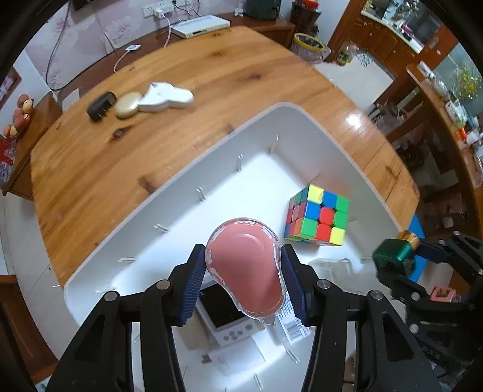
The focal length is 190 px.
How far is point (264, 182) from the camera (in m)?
0.23
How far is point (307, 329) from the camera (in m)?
0.16
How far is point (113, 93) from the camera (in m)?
0.22
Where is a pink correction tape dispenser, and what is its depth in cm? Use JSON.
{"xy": [246, 265], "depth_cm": 10.5}
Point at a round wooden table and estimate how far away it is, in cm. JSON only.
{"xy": [120, 157], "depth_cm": 21.8}
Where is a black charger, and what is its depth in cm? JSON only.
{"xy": [100, 105], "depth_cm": 21.3}
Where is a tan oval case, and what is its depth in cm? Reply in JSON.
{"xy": [128, 105], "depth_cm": 22.2}
